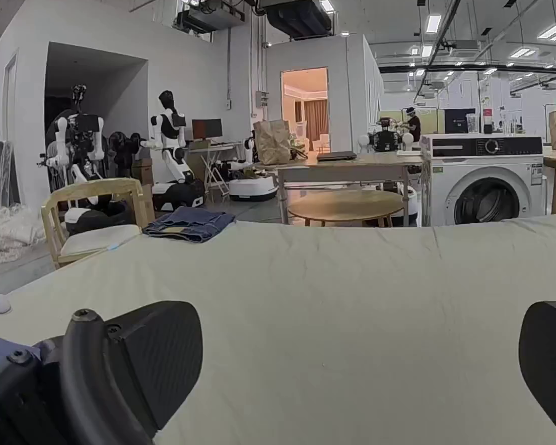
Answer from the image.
(1) The spot at (380, 82) is it farther from camera than the spot at (488, 227)?
1: Yes
2: No
Solution: 1
(2) I'd like the distance from the camera to the spot at (402, 89).
1: 6.61 m
2: 14.16 m
Solution: 1
(3) Estimate the camera's range to the spot at (288, 389).
1: 0.17 m
2: 0.34 m
Solution: 2
